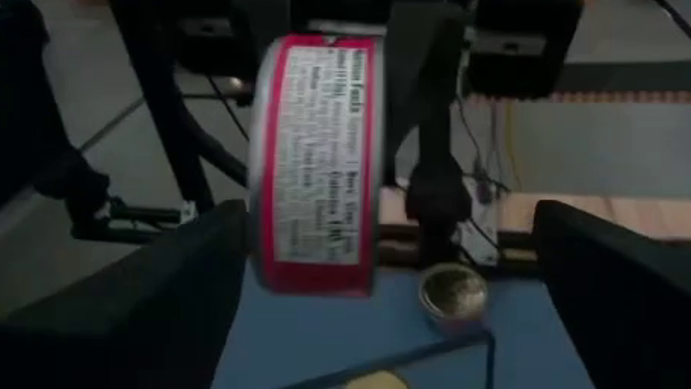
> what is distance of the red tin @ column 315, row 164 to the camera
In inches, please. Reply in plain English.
Looking through the camera, the red tin @ column 315, row 164 is about 4 inches away.
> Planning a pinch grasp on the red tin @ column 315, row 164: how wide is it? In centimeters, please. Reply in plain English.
The red tin @ column 315, row 164 has a width of 3 centimeters.
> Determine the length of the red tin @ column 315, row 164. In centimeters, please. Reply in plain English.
The longest visible dimension of the red tin @ column 315, row 164 is 6 centimeters.
